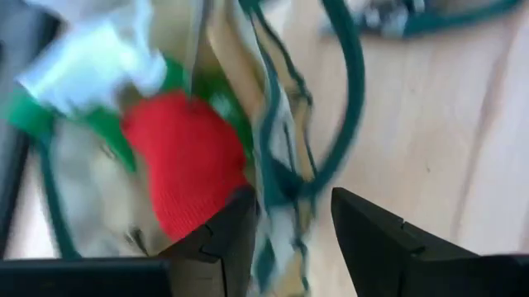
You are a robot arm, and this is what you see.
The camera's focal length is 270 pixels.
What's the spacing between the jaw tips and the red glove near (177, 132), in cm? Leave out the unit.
7.2
